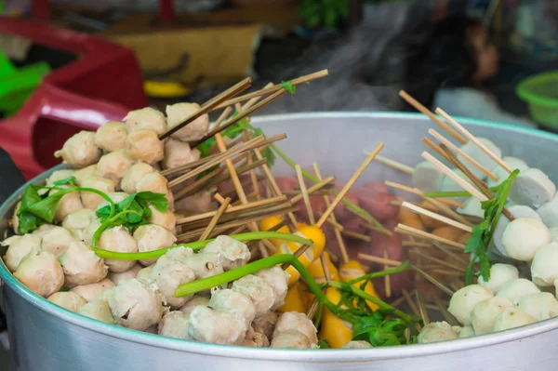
- Of the green leafy herb @ 486,231 and the white meatball @ 216,326, which is a longer way from the camera?
- The green leafy herb, by depth.
- Using depth, how far is the bamboo skewer @ 275,87 from the point at 209,193?
- I'd say 3.7in.
- What distance is there between the green leafy herb @ 486,231 and the white meatball @ 216,326?
- My estimate is 8.6in.
- Estimate the camera's range to the bamboo skewer @ 275,87.
- Its depth is about 26.6in.
- Is the point at 209,193 nearer the camera than the white meatball on stick @ 40,272 is? Answer yes or no.
- No
- What's the distance from my viewpoint to the point at 324,312?
- Depth: 26.2in.
